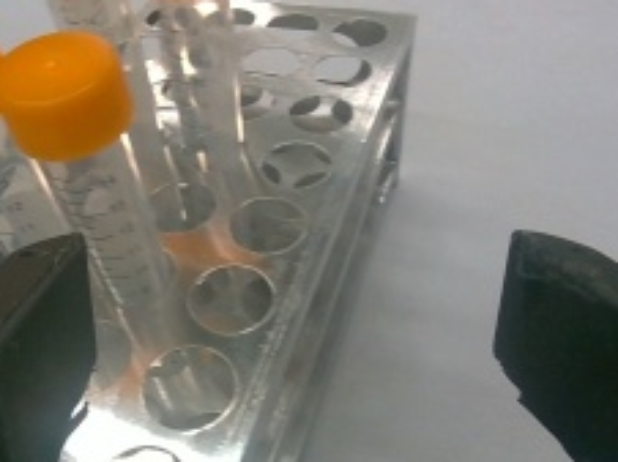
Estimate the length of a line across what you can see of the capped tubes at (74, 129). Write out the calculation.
True span ≈ 5.8 cm
Opposite edges: (43, 36), (132, 303)
Span in the image = √((132 − 43)² + (303 − 36)²) = 281 px
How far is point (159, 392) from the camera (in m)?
0.119
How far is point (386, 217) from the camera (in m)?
0.247
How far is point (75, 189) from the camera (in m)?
0.100
